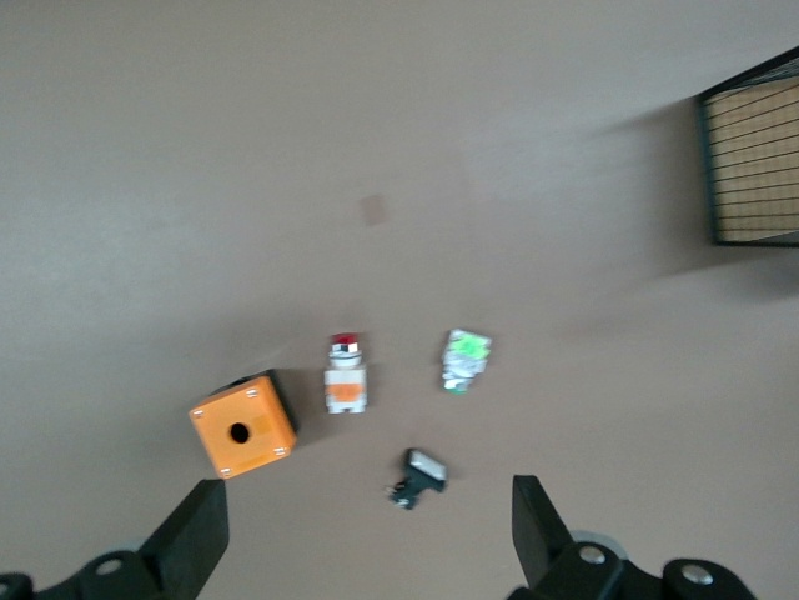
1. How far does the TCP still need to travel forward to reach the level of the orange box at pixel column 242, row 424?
~307mm
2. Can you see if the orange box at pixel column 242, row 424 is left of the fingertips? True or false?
True
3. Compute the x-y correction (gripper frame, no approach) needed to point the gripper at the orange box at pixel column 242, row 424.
149mm to the left, 83mm down
